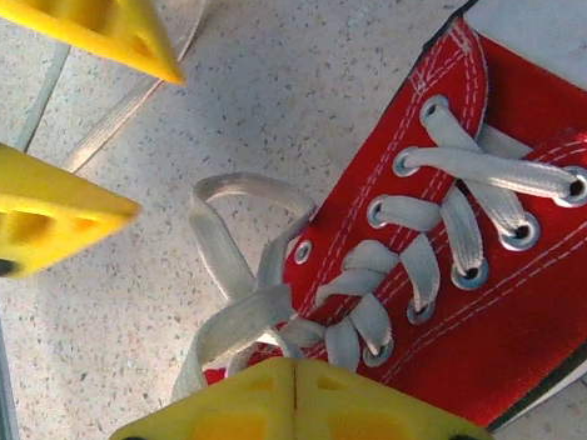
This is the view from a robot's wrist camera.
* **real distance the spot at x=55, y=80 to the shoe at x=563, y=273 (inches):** 13.1
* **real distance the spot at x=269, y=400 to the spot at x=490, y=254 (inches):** 3.0
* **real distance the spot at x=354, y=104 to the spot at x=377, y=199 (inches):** 2.9
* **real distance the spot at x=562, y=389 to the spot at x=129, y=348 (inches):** 7.4
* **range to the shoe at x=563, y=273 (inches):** 4.6
